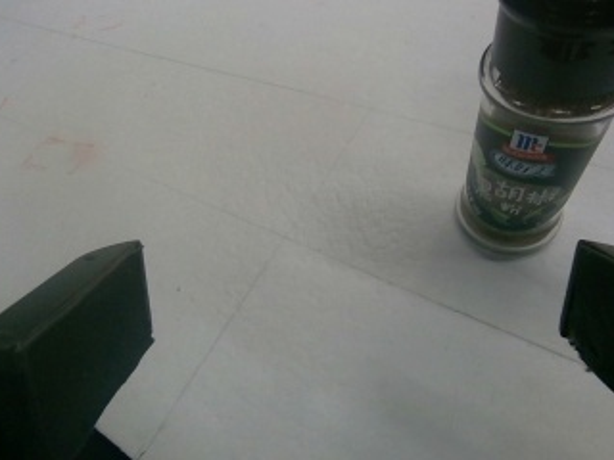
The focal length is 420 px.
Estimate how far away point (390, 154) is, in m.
0.216
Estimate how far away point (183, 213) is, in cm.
22.0
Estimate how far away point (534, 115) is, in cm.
11.4
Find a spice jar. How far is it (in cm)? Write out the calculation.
Pixel: (543, 135)
Endpoints: (481, 70), (604, 133)
Size in pixels = √((604 - 481)² + (133 - 70)²) = 138 px
True size ≈ 3.9 cm
Depth = focal length × true size / size in pixels = 420 × 3.9 / 138 = 11.9 cm
